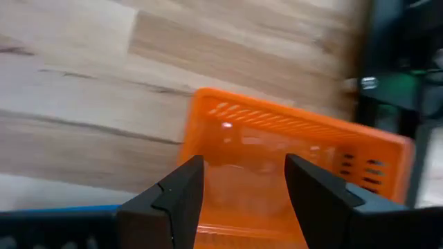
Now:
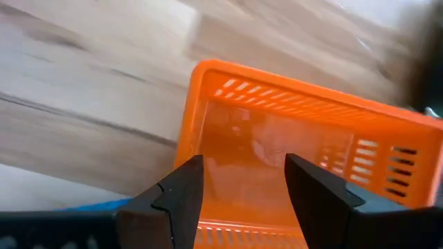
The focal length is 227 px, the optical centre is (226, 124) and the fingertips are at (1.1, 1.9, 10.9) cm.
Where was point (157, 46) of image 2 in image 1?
[99, 45]
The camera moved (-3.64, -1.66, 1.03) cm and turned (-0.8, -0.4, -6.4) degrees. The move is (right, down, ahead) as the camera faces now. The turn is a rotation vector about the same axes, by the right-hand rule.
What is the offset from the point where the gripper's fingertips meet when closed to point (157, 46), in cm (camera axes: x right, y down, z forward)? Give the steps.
In image 1: (99, 45)
Lens distortion: small
Without the rotation = (99, 45) rotated by (0.8, 0.4, 6.4) degrees = (110, 28)
Shift in x = 110 − 157 = -47 px
Pixels from centre = 110 − 226 = -116 px
Depth = (focal length × move right − pixels from centre × move ahead) / shift = (227 × (-3.64) − (-116) × 1.03) / (-47) = (-826.28 − (-119.48)) / (-47) = -706.8 / (-47) = 15.0 cm
Right of the camera = (x − centre x) × depth / focal length = (157 − 226) × 15.0 / 227 = -4.6 cm
Down from the camera = (y − centre y) × depth / focal length = (46 − 124) × 15.0 / 227 = -5.2 cm
Offset = (right, down, depth) − fingertips = (-4.6, -5.2, 15.0) − (1.1, 1.9, 10.9) = (-5.7, -7.1, 4.1) cm
Would the fingertips close on that exact spot? no
